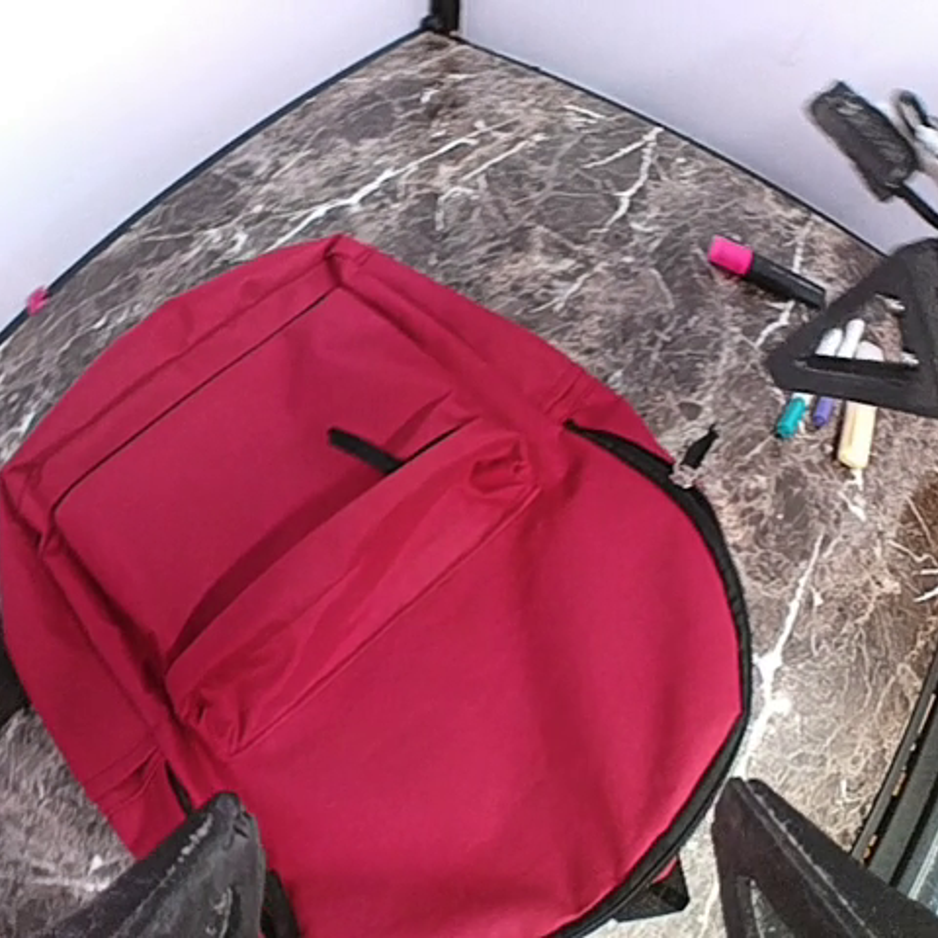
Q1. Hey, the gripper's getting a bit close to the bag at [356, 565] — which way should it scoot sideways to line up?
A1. left

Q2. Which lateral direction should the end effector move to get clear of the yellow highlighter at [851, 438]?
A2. left

